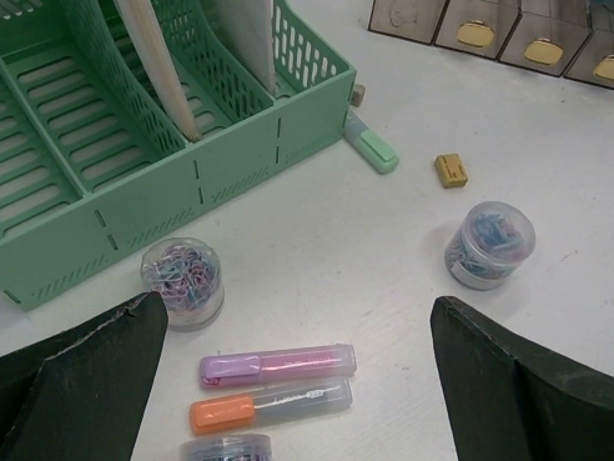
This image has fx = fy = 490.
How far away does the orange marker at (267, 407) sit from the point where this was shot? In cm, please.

Roughly 34.7 cm.

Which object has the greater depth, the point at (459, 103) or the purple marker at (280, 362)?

The point at (459, 103) is further away.

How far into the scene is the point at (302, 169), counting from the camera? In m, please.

Estimated at 0.477 m.

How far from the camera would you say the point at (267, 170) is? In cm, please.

Its depth is about 45.3 cm.

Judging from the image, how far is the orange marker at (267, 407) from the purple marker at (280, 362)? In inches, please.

Around 1.3 in, point to point.

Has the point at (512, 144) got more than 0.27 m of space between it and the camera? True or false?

true

